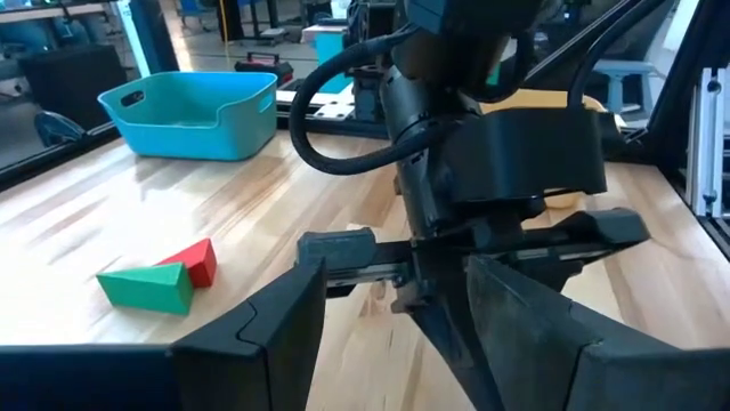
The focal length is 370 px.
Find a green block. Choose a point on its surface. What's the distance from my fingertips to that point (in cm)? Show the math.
Where the fingertips would meet: pixel (401, 273), depth ≈ 11.0 cm
Green block: pixel (153, 289), depth ≈ 25.7 cm
Forward = object depth - fingertip depth = 25.7 - 11.0 = 14.7 cm
Right of the fingertips ≈ -16.0 cm
Down from the fingertips ≈ 3.7 cm
Distance = √(forward² + right² + down²) = √(14.7² + (-16.0)² + 3.7²) = 22.0 cm
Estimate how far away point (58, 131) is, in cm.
51.1
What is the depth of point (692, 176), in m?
0.372
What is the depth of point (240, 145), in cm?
46.0
